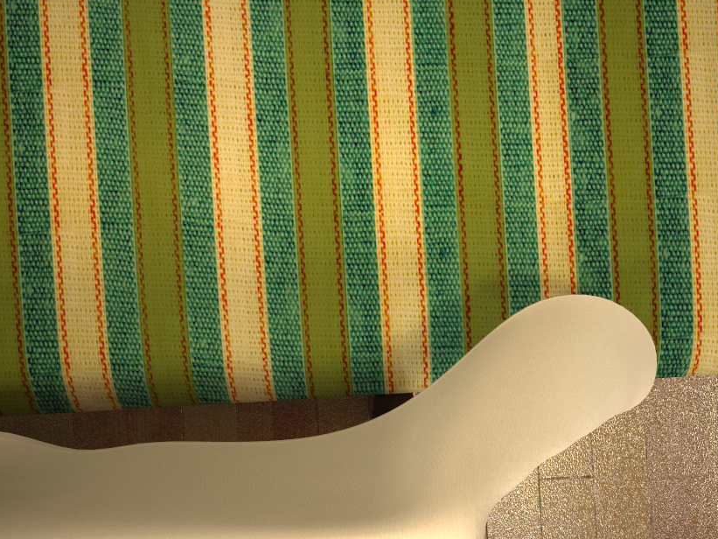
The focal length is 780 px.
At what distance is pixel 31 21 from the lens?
947 millimetres

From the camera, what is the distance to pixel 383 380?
0.94m

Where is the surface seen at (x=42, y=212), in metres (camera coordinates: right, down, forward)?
(-0.38, -0.07, 0.94)

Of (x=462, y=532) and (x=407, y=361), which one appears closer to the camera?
(x=462, y=532)

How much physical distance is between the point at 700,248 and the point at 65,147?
0.77m

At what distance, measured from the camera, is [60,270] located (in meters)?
0.94

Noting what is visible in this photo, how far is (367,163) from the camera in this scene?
36.6 inches

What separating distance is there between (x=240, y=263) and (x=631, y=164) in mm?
483

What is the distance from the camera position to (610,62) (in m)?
0.92

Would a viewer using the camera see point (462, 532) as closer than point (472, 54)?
Yes

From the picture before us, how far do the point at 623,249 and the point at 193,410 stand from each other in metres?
0.73

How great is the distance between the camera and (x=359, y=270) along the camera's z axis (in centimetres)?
93

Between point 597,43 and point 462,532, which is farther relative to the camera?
point 597,43

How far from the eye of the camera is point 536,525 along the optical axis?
1.25 meters

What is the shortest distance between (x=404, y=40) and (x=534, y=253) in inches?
11.7

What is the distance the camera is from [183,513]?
1.83 feet

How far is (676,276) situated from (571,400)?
35cm

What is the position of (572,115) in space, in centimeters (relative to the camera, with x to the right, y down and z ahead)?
(26, -18, 92)

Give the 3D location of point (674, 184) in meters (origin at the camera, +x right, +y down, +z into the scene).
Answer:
(0.38, -0.10, 0.92)

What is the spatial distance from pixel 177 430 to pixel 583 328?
784mm

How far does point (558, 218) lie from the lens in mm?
920
